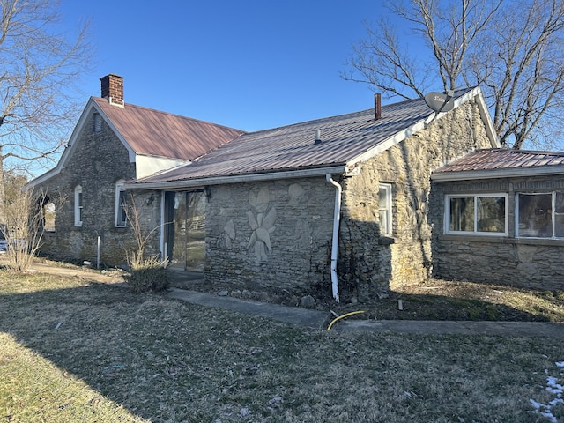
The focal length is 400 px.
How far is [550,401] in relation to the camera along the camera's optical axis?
379 centimetres

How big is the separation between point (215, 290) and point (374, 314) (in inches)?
158

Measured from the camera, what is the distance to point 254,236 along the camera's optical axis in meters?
9.38

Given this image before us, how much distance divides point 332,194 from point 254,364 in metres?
4.08

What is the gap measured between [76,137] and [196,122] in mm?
4963

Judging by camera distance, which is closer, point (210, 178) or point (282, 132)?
point (210, 178)

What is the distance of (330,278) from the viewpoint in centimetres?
797

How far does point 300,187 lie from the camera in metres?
8.51

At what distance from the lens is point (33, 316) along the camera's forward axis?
680cm

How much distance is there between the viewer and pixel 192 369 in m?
4.64

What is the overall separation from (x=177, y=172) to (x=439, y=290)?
8.52m

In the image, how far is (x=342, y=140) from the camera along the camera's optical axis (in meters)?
9.72

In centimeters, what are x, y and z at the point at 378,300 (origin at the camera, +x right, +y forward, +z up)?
(190, 787, -175)

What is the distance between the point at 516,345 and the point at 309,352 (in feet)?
9.10

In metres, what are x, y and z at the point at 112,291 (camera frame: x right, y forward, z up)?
(-3.89, 9.16, -1.83)

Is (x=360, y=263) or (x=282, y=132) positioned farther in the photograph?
(x=282, y=132)

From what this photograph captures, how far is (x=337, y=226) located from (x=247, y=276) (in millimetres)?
2850

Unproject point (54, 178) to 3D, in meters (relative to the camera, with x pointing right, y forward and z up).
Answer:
(-9.52, 16.67, 1.38)

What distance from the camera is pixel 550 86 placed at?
66.1 ft

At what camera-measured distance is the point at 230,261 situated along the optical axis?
9906 millimetres

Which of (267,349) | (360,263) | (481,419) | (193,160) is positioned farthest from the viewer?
(193,160)

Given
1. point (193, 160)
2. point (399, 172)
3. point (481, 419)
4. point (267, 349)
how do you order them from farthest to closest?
1. point (193, 160)
2. point (399, 172)
3. point (267, 349)
4. point (481, 419)

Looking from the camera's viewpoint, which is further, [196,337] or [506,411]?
[196,337]
